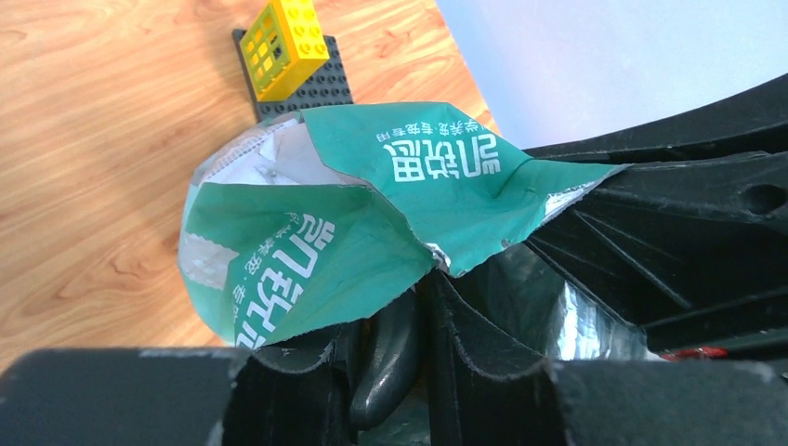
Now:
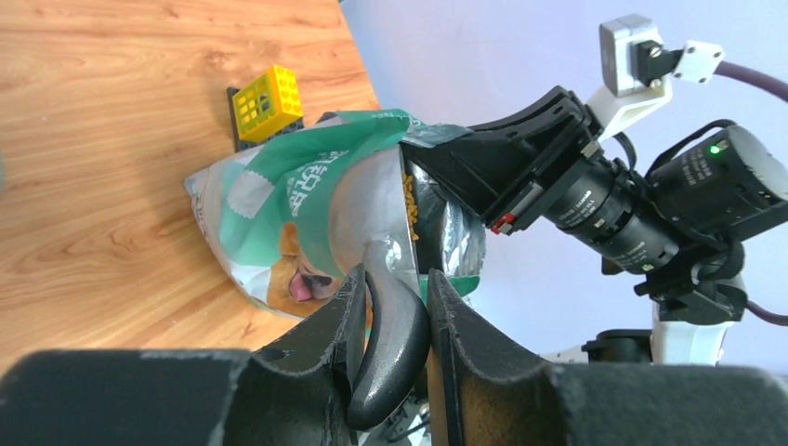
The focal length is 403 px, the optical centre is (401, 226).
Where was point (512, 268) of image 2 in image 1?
hidden
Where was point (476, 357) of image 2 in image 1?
on the gripper
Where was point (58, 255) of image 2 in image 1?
[49, 304]
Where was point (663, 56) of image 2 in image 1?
out of view
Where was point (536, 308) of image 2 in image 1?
hidden
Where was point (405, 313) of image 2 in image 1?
moved
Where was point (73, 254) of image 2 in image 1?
[69, 297]
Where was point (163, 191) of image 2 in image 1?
[169, 192]
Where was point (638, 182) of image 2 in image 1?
moved
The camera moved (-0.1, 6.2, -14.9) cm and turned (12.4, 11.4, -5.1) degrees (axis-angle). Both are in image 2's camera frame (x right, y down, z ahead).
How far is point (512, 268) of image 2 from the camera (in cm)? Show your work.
Match in image 1: hidden, so can't triangulate
Depth by eye ≈ 93.1 cm
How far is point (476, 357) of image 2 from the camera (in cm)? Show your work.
Match in image 1: it moves with the camera, so can't triangulate
Depth by eye ≈ 7.2 cm
